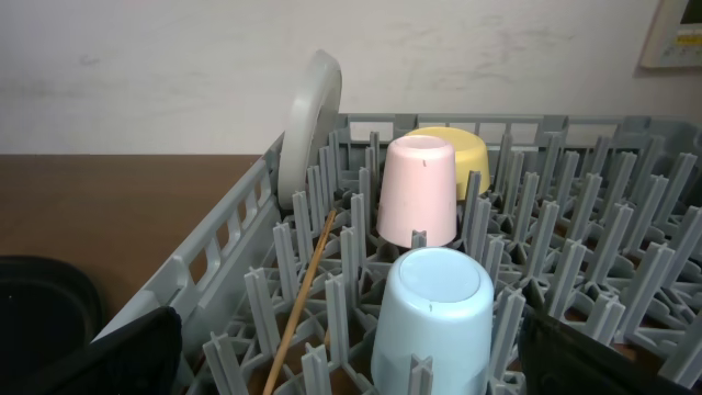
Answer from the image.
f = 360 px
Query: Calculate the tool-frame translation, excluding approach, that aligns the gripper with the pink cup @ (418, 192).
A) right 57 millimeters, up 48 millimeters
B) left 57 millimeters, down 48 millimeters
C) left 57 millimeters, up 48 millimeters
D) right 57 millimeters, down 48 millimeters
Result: D
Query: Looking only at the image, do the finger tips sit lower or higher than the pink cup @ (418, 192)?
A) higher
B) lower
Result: B
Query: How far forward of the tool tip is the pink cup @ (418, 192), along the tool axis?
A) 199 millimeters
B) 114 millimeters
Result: A
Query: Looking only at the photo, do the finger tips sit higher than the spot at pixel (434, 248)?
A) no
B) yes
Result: A
